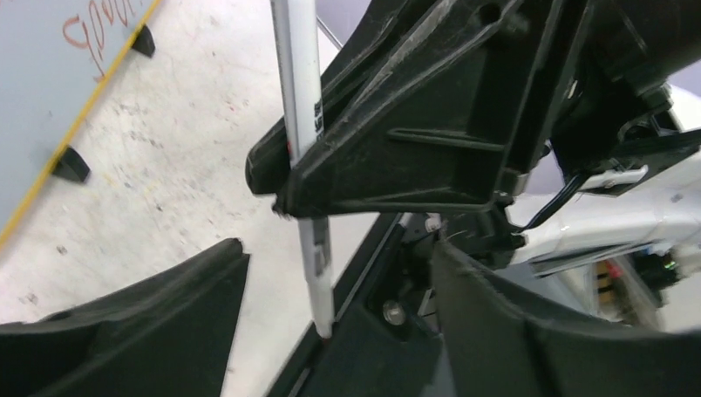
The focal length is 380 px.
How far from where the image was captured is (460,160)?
0.433 ft

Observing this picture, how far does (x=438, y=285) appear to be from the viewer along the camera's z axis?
0.133 metres

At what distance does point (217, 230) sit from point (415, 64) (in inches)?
11.36

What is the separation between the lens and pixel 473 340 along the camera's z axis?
9.4 cm

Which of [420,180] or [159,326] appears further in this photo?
[420,180]

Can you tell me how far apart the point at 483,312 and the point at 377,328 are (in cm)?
34.8

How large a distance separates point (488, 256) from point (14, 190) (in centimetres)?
38.6

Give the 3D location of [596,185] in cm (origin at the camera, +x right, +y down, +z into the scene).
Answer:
(15.4, -0.8, 23.4)

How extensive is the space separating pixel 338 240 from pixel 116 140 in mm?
242

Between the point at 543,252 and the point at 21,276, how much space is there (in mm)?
438

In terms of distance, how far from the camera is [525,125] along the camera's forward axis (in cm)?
13.9

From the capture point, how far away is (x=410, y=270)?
46.6cm

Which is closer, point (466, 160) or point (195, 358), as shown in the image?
point (195, 358)

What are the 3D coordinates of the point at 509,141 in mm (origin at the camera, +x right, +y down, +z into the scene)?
(54, -19, 127)

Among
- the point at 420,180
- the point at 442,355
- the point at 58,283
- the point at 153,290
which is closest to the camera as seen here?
the point at 153,290

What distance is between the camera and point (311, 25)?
0.295 ft

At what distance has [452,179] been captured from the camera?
0.133m

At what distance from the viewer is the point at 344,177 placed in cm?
10.4

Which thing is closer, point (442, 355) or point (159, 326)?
point (159, 326)

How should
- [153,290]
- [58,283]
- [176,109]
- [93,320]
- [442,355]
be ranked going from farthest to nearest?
[442,355]
[176,109]
[58,283]
[153,290]
[93,320]

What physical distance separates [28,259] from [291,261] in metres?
0.209

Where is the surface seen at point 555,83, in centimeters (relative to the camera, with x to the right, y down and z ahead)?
(7.1, -4.0, 13.0)

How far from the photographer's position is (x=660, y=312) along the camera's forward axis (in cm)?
119.6
